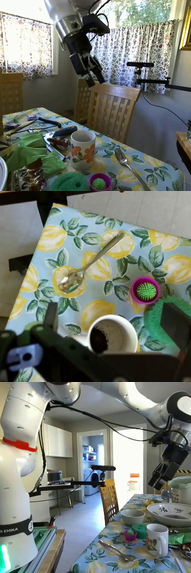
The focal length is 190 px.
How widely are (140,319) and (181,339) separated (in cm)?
30.4

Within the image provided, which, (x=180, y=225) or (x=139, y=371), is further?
(x=180, y=225)

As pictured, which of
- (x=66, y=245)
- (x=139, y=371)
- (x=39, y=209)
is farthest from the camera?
(x=39, y=209)

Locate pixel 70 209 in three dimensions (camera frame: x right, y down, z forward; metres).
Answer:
(-0.064, -0.195, 0.486)

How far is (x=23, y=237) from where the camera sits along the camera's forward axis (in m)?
1.219

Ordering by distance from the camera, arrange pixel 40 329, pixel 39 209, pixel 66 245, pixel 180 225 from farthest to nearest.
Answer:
pixel 180 225
pixel 39 209
pixel 66 245
pixel 40 329

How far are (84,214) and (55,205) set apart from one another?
0.254ft

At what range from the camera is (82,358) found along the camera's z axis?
84 millimetres

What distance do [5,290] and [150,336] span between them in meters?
0.974

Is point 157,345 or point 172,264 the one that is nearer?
point 157,345

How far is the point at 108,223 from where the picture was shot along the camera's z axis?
48.6 cm

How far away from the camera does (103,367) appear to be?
0.077 metres

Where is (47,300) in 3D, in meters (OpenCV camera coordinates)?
(-0.108, 0.031, 0.424)

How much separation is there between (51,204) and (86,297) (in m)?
0.365

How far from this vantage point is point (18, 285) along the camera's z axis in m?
1.150

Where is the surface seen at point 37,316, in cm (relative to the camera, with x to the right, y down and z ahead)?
(-12.6, 6.6, 41.2)

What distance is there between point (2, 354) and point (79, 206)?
1422 mm

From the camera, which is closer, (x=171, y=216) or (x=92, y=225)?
(x=92, y=225)

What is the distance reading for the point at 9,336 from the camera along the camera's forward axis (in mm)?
101

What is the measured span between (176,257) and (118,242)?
0.463 ft

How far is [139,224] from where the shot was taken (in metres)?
1.371

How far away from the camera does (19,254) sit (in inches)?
46.95

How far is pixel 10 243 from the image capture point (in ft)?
3.953
